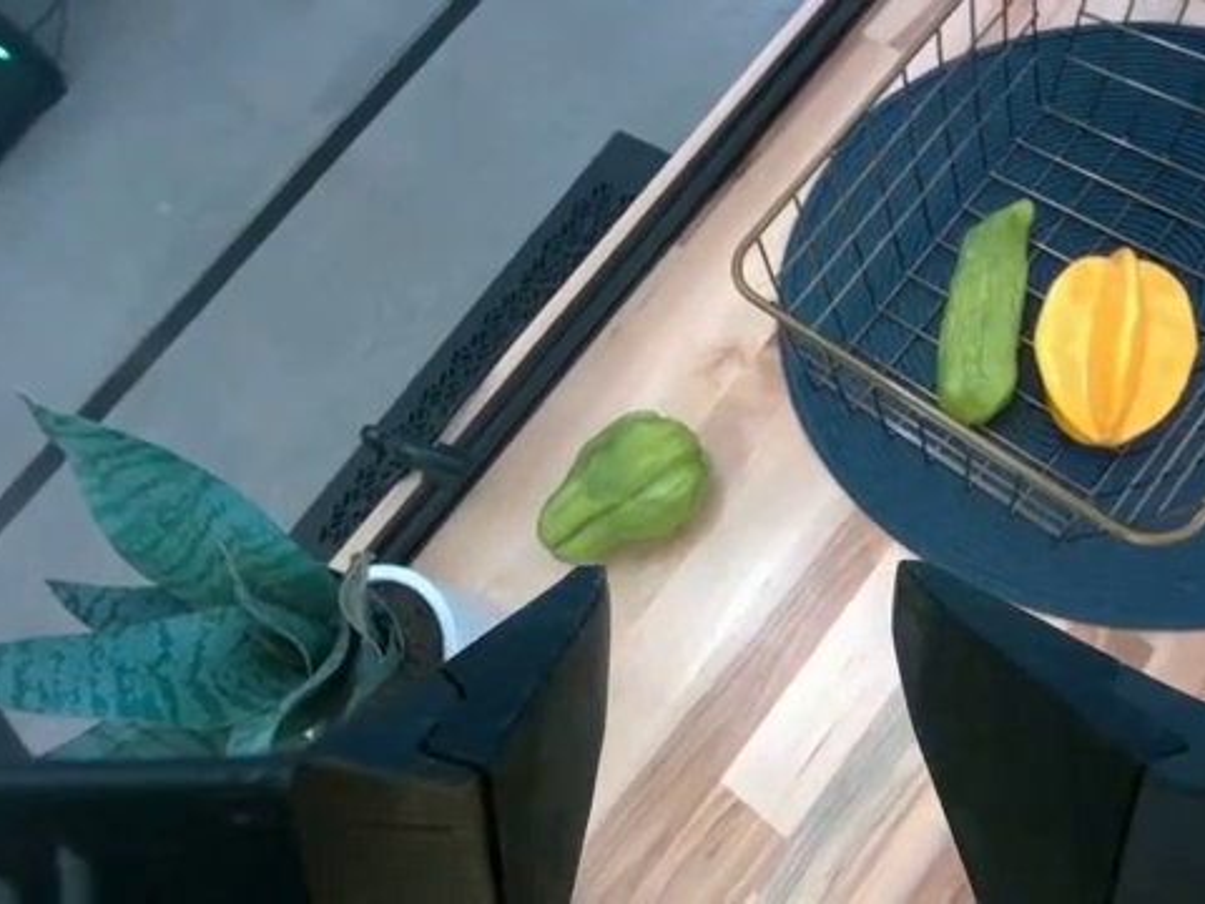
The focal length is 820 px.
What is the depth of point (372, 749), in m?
0.060
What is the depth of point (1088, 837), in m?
0.064
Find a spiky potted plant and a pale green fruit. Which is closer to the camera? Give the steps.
Spiky potted plant: pixel (192, 566), depth ≈ 32.7 cm
Pale green fruit: pixel (621, 485), depth ≈ 43.1 cm
Comparison: 32.7 < 43.1
Answer: spiky potted plant
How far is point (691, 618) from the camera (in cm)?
45.2
